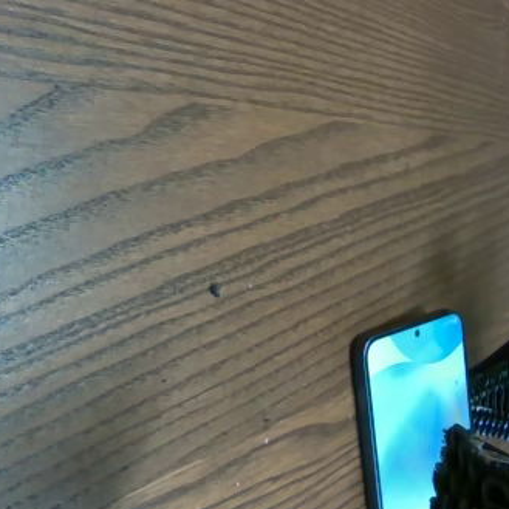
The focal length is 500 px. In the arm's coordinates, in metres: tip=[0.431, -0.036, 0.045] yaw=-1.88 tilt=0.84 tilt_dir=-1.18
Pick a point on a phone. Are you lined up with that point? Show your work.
Phone: at (407, 418)
Where the gripper would land if lowered vertically: (70, 407)
Error right in the image: about 0.164 m
Error up in the image: about -0.024 m
Image right, in the arm's axes = (cos(yaw), sin(yaw)) = (cos(-1.88), sin(-1.88)) = (-0.304, -0.953)
Image up, in the arm's axes = (-sin(yaw), cos(yaw)) = (0.953, -0.304)
Move = error right * image right + error up * image up = 0.164 * (-0.304, -0.953) + (-0.024) * (0.953, -0.304) = (-0.073, -0.149) m
Goal = tip + move = (0.431, -0.036) + (-0.073, -0.149) = (0.358, -0.185) m
Length of the move = sqrt((-0.073)^2 + (-0.149)^2) = 0.166 m
Lined up (within 0.02 m)? 0.166 >= 0.02, so no
